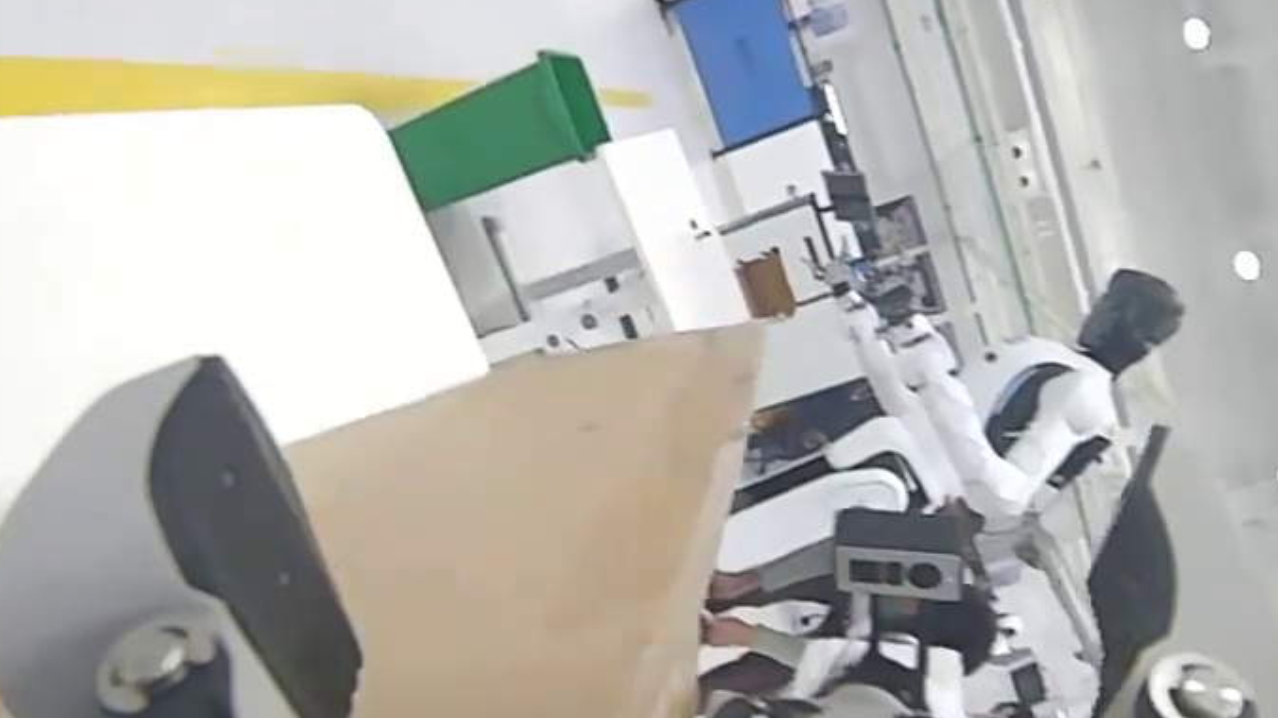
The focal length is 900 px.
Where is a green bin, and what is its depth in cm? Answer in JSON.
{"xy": [528, 119], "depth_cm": 196.0}
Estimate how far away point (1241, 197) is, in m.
5.989
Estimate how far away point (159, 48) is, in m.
1.481
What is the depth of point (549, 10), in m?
3.940
